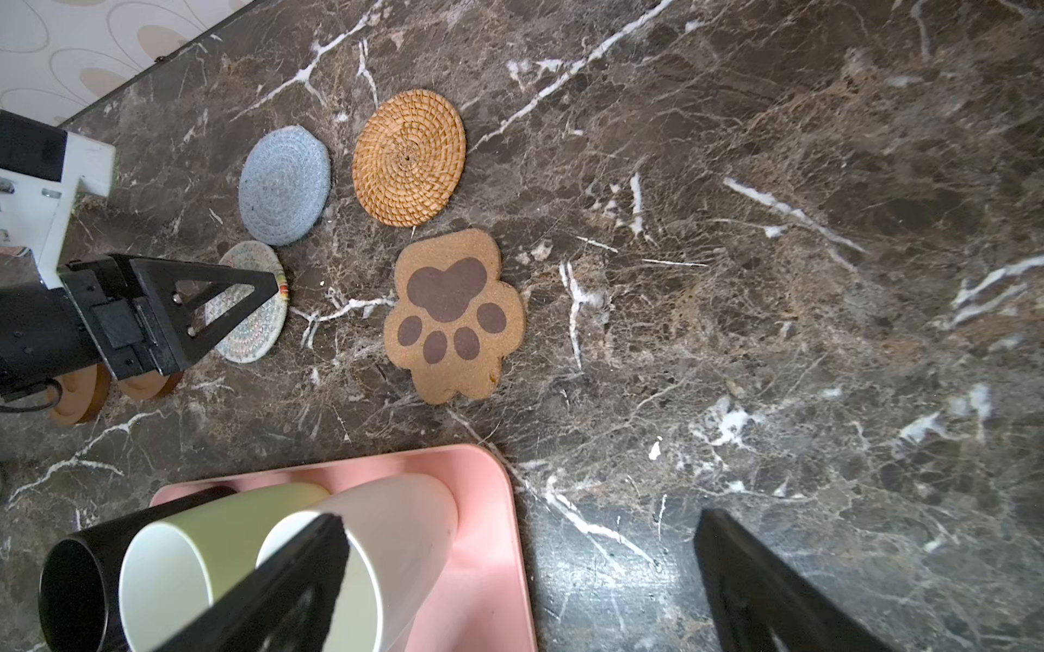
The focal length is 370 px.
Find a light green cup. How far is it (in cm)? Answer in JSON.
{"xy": [168, 569], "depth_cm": 24.0}
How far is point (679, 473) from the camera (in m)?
0.23
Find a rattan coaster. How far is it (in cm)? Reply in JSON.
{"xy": [408, 166], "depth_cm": 29.8}
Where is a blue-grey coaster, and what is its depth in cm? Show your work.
Position in the image: (284, 180)
Edges: (261, 241), (306, 130)
Apparent size = sqrt((306 - 261)^2 + (241 - 130)^2) = 120 px
Real size ≈ 10.5 cm
Distance from the camera = focal length * real size / apparent size = 370 * 10.5 / 120 = 32.4 cm
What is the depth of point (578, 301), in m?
0.26
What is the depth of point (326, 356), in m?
0.32
